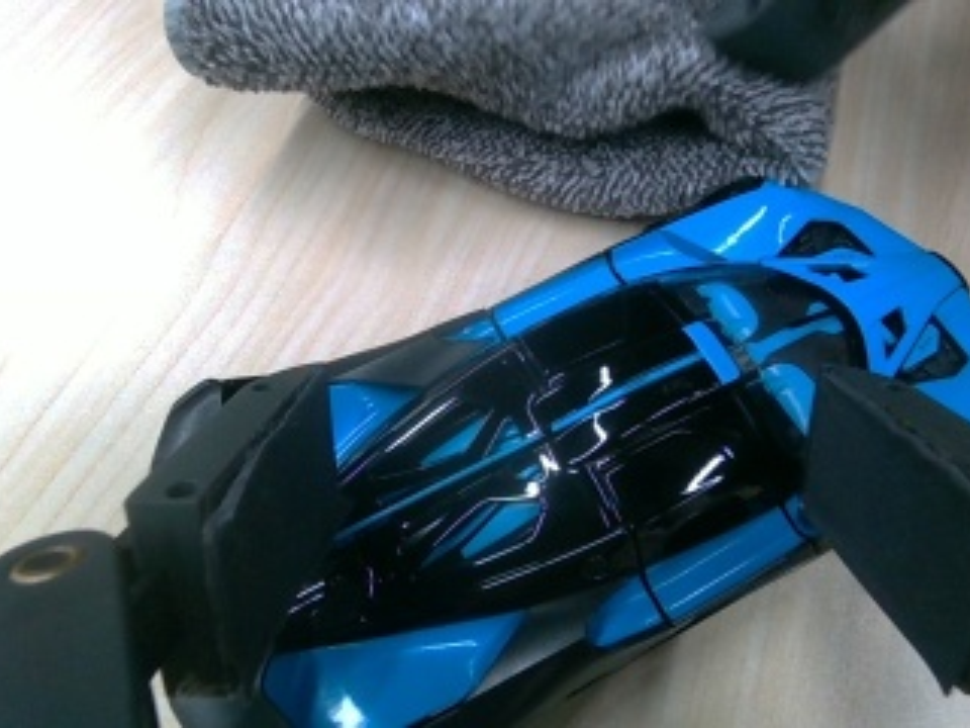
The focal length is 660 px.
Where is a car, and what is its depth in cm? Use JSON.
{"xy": [565, 438], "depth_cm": 9.3}
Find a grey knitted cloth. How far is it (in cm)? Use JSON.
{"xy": [580, 98], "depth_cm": 14.3}
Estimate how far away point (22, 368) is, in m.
0.150
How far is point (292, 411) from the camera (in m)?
0.078
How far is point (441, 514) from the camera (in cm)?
8.9
